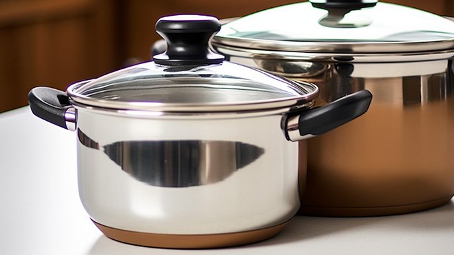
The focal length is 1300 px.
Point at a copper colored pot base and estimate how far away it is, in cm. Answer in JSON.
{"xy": [190, 239], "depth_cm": 103.7}
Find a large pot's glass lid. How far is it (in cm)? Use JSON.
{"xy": [347, 21], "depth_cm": 116.1}
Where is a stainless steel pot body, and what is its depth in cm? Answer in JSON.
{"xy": [388, 135], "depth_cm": 111.3}
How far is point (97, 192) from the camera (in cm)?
103.8
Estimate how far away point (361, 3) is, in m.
1.188
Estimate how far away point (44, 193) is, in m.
1.237
